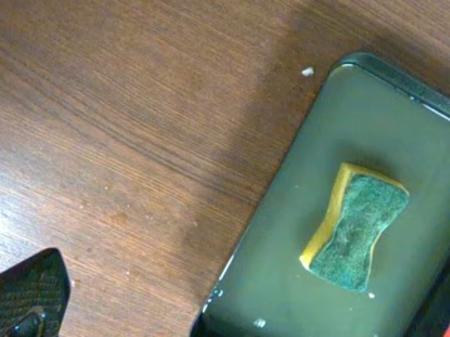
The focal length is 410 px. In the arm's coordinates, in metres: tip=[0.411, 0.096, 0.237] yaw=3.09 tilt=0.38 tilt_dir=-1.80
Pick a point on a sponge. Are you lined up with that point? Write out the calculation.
Sponge: at (367, 203)
Spot straight below the gripper: (248, 141)
Error right in the picture ≈ 0.095 m
Error up in the picture ≈ -0.046 m
Picture right, in the arm's axes = (cos(yaw), sin(yaw)) = (cos(3.09), sin(3.09)) = (-0.999, 0.052)
Picture up, in the arm's axes = (-sin(yaw), cos(yaw)) = (-0.052, -0.999)
Move = error right · picture right + error up · picture up = 0.095 · (-0.999, 0.052) + (-0.046) · (-0.052, -0.999) = (-0.093, 0.051) m
Goal = tip + move = (0.411, 0.096) + (-0.093, 0.051) = (0.318, 0.147) m
Distance to move = √((-0.093)² + 0.051²) = 0.106 m
Lined up (within 0.02 m)? 0.106 ≥ 0.02, so no
